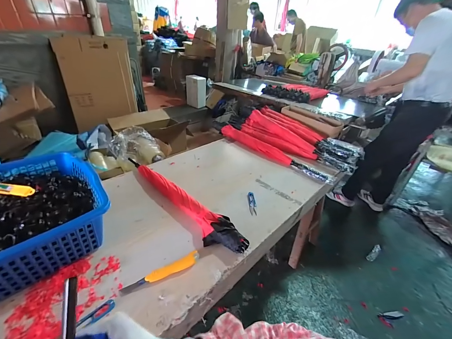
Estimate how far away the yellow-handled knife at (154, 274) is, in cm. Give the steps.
Edges: (122, 293), (198, 255)
Real span across the view: about 22.2 cm
Apparent span = sqrt((198 - 122)^2 + (293 - 255)^2) = 85 px
Focal length: about 220 px
Distance from the camera = focal length * real span / apparent span = 220 * 22.2 / 85 = 57.5 cm
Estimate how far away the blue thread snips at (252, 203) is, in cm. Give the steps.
Edges: (249, 192), (254, 215)
Real span across the view: about 9.0 cm
Apparent span = sqrt((254 - 249)^2 + (215 - 192)^2) = 24 px
Distance from the camera = focal length * real span / apparent span = 220 * 9.0 / 24 = 82.5 cm
